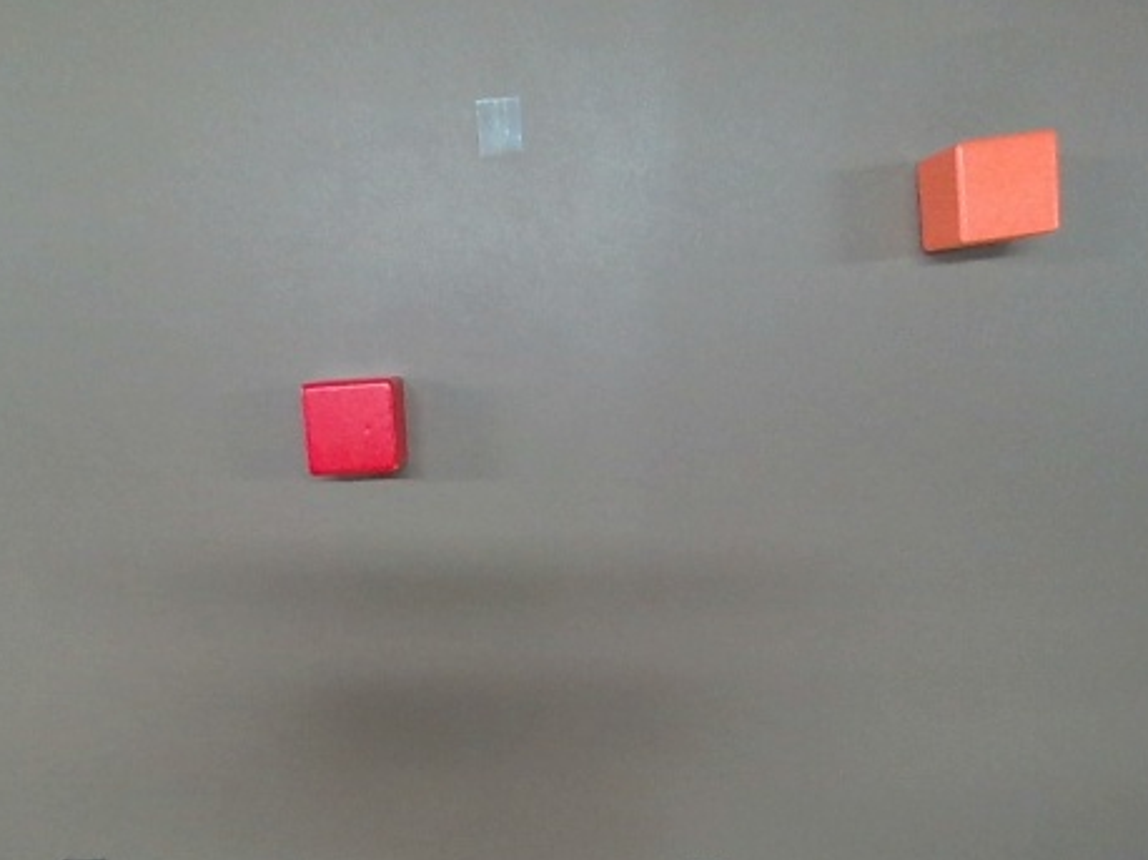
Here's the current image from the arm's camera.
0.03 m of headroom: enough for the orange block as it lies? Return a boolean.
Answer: false
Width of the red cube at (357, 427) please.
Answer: About 0.053 m, judging by the image.
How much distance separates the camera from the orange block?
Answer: Maybe 0.481 m.
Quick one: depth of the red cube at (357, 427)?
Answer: Looks like 0.525 m.
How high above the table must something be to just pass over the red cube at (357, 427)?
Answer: It reaches 0.039 m.
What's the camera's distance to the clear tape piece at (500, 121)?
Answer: I'd estimate 0.531 m.
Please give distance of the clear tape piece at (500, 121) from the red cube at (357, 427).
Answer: Around 0.186 m.
